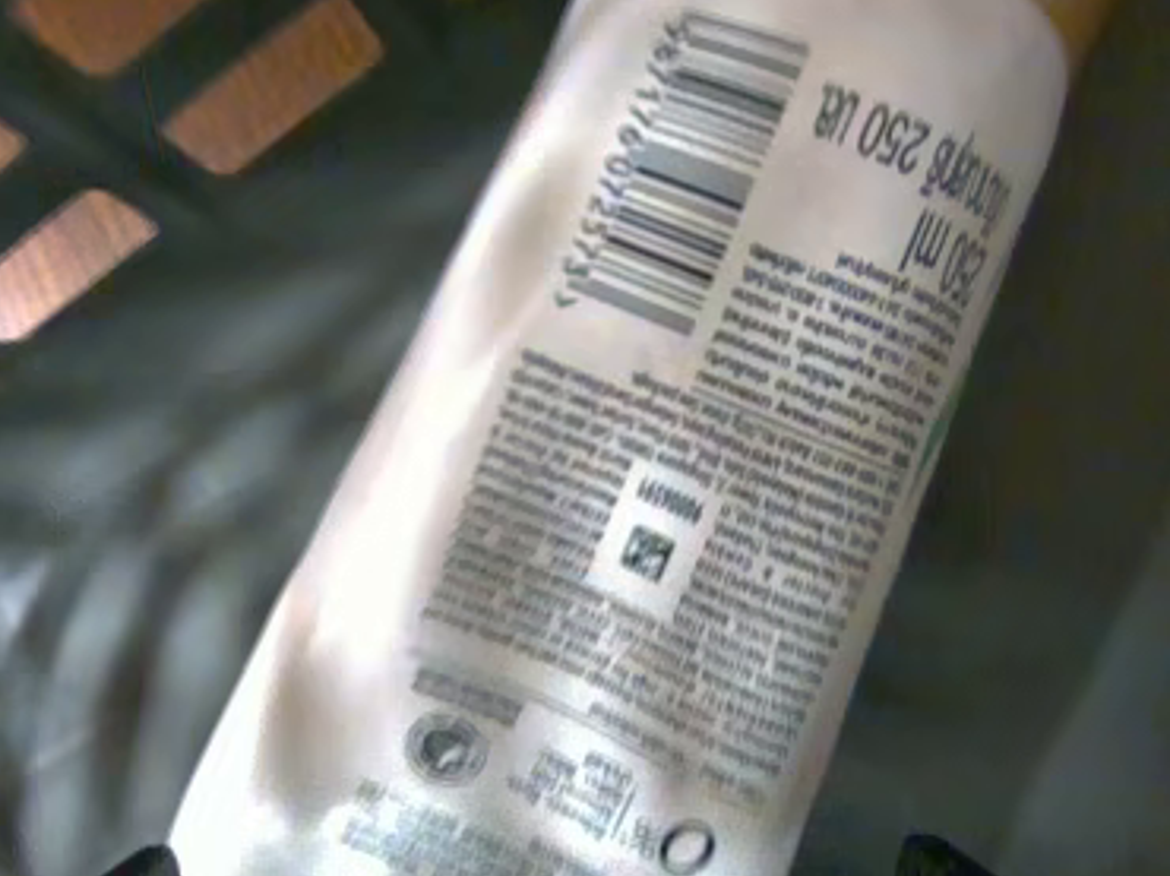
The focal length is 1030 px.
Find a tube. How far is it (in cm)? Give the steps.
Pixel: (498, 798)
Edges: (370, 429), (878, 616)
Size in the image = √((878 - 370)² + (616 - 429)²) = 541 px
Physical size ≈ 5.4 cm
Distance from the camera = focal length · physical size / size in the image = 1030 · 5.4 / 541 = 10.3 cm
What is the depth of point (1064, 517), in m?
0.124
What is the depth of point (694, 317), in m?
0.091
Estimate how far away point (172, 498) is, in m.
0.152
